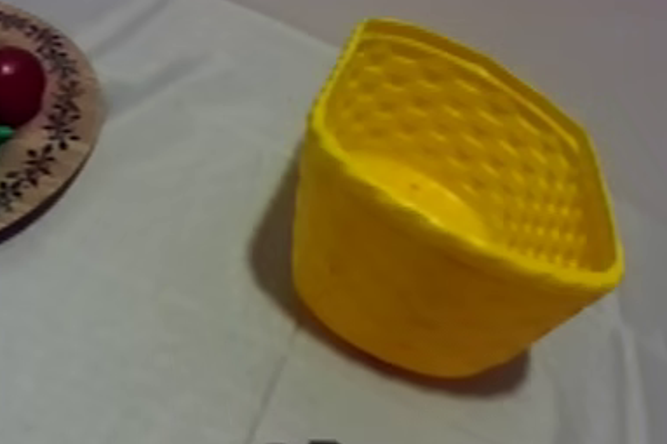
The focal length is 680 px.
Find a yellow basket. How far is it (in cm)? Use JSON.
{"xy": [457, 248], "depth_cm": 29.4}
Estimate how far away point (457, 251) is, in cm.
29.5
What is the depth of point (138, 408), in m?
0.291
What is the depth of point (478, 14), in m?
0.561
